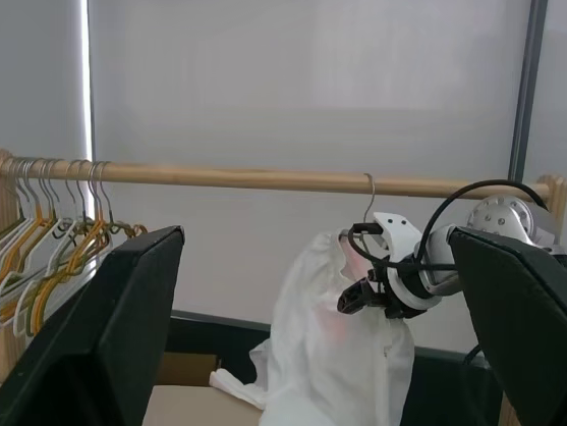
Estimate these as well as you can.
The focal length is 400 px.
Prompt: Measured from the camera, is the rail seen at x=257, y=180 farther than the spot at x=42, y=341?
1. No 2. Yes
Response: 2.

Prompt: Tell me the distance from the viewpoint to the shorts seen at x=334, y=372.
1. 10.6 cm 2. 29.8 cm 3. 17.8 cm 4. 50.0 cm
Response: 4.

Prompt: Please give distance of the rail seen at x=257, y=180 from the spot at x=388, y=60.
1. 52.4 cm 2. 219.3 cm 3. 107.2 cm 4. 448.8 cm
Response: 1.

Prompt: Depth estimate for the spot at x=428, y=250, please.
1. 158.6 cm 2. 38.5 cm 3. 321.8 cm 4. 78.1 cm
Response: 2.

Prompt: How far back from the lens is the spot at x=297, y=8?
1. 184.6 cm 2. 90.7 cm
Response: 2.

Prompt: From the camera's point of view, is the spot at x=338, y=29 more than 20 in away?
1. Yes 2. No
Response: 1.

